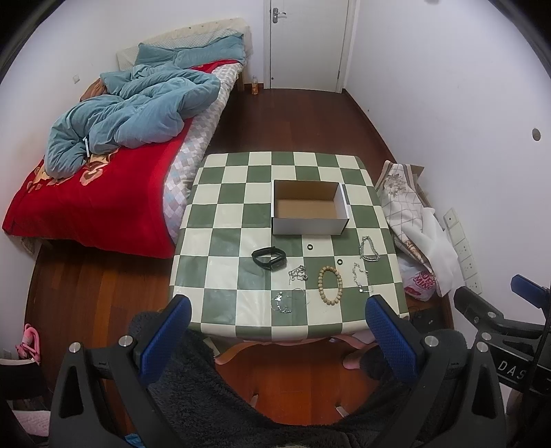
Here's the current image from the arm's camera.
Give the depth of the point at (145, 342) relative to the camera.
roughly 6.5 cm
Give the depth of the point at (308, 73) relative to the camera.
roughly 190.6 cm
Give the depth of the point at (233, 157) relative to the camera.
roughly 68.7 cm
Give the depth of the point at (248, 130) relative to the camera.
roughly 155.7 cm
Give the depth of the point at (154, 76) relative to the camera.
roughly 81.5 cm
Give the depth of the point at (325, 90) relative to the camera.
roughly 210.0 cm
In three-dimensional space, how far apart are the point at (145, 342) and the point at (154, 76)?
roughly 139.0 cm
